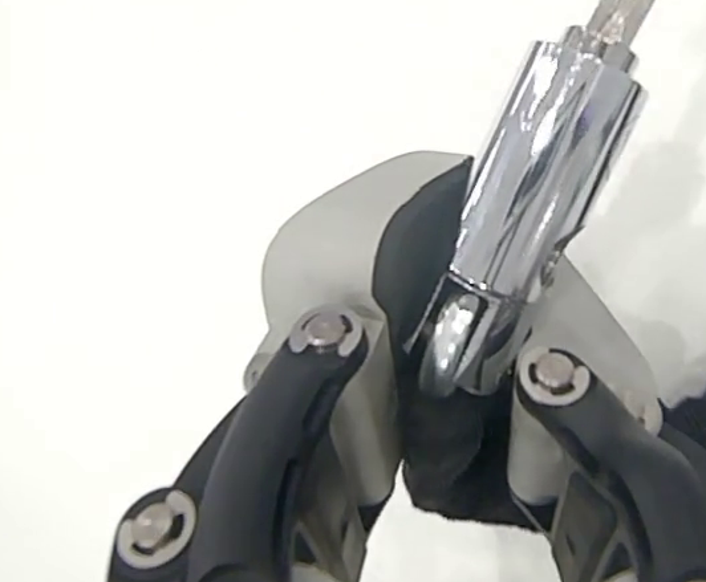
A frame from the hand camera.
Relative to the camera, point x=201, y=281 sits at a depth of 21.2 centimetres.
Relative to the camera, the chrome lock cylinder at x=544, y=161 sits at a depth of 8.2 centimetres.
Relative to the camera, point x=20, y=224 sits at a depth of 25.6 centimetres.
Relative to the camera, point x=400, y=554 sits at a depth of 17.6 centimetres.
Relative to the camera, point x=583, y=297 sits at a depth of 9.6 centimetres.
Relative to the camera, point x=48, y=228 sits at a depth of 24.9 centimetres.
